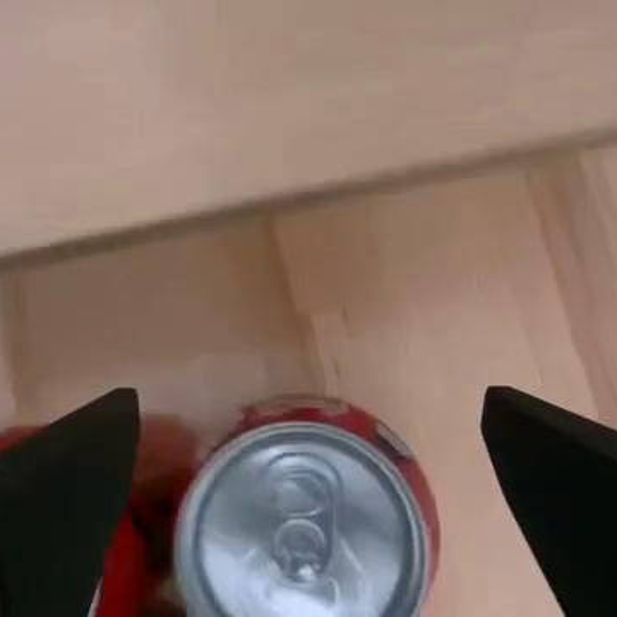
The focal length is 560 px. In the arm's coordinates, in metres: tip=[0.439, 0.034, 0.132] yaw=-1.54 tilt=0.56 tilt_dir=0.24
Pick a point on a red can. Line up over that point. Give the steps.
Red can: at (304, 504)
Going straight down, the gripper lands at: (319, 406)
Gap right in the picture ≈ -0.004 m
Gap up in the picture ≈ -0.023 m
Picture right, in the arm's axes = (cos(yaw), sin(yaw)) = (cos(-1.54), sin(-1.54)) = (0.031, -1.000)
Picture up, in the arm's axes = (-sin(yaw), cos(yaw)) = (1.000, 0.031)
Move = gap right × picture right + gap up × picture up = -0.004 × (0.031, -1.000) + (-0.023) × (1.000, 0.031) = (-0.023, 0.003) m
Goal = tip + move = (0.439, 0.034) + (-0.023, 0.003) = (0.416, 0.037) m
Length of the move = √((-0.023)² + 0.003²) = 0.023 m
Lined up before moving (within 0.02 m)? 0.023 ≥ 0.02, so no
